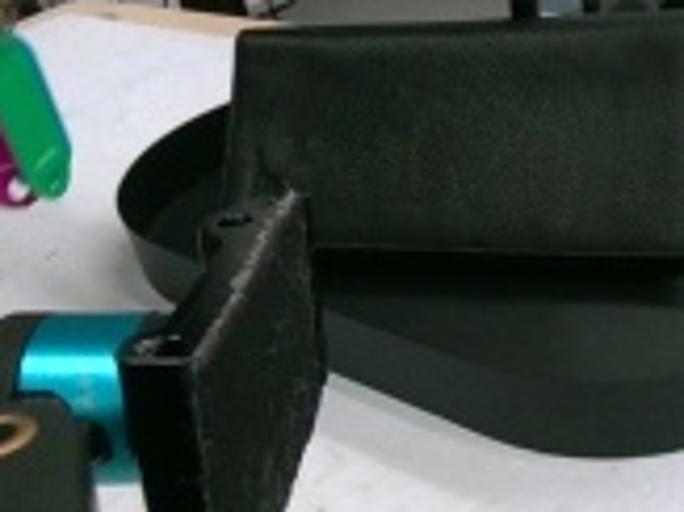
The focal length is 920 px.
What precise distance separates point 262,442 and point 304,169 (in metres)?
0.279

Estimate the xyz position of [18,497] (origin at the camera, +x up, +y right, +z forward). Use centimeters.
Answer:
(-1.7, -2.2, 6.8)

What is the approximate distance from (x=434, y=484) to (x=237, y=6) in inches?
55.83

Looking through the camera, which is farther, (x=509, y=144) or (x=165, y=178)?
(x=165, y=178)

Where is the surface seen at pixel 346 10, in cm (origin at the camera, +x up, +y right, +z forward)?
(74.2, 2.6, 284.7)

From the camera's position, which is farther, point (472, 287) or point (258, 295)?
point (472, 287)

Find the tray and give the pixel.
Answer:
(618, 379)

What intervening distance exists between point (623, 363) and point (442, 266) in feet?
0.299

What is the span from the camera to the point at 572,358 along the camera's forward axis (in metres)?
0.294

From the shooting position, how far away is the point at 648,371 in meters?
0.280

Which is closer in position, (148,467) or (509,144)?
(148,467)

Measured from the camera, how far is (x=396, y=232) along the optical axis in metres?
0.346

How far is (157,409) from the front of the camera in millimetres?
78

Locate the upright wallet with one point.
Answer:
(472, 136)

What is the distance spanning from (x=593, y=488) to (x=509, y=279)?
0.361 ft

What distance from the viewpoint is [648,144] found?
1.017 ft

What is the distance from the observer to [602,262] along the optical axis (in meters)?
0.320

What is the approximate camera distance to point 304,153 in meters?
0.367

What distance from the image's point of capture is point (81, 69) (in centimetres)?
64.0
